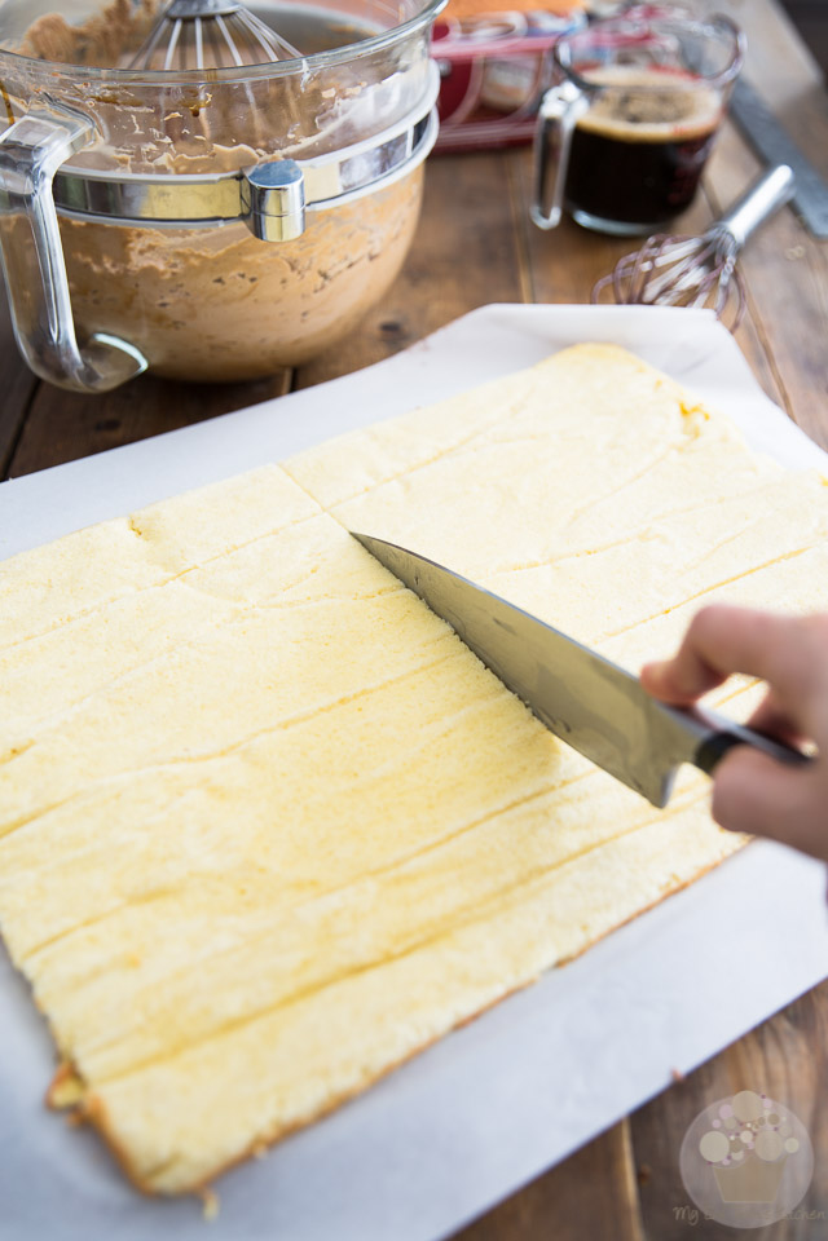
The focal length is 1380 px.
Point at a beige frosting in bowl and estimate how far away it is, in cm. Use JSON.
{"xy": [239, 285], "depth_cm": 67.3}
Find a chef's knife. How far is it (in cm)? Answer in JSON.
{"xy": [576, 685], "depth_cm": 57.4}
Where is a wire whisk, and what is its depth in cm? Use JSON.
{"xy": [700, 257], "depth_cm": 86.2}
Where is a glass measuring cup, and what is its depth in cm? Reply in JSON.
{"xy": [633, 120], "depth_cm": 85.6}
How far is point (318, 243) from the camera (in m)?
0.679
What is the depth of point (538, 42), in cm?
91.1
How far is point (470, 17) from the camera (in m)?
0.924
